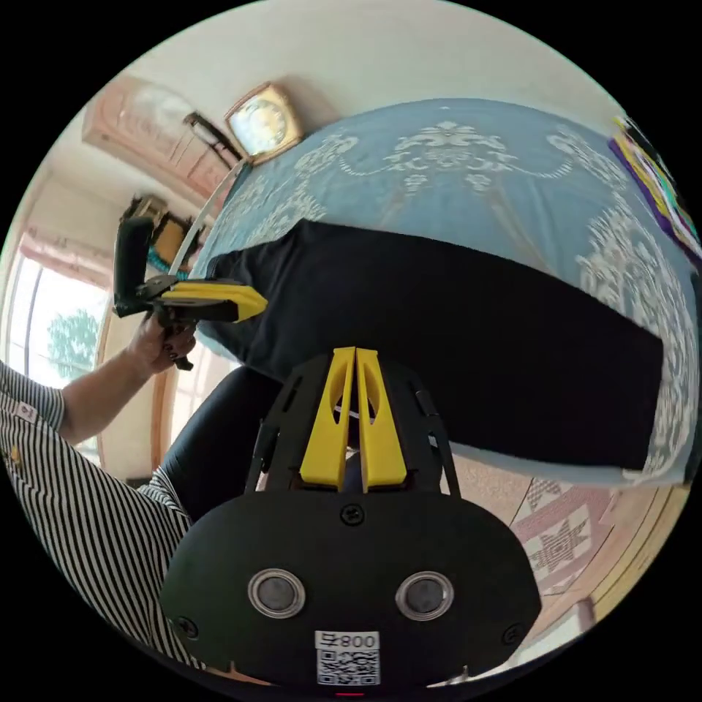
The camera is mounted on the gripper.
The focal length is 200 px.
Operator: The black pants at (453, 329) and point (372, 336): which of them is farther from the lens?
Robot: Point (372, 336).
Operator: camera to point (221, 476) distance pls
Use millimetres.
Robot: 212 millimetres.
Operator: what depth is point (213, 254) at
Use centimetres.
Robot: 46.3 centimetres.
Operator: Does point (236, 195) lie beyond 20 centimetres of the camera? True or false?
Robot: True.
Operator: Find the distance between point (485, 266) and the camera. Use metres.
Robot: 0.155 metres.
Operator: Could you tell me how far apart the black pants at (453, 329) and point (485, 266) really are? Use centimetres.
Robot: 7.1 centimetres.
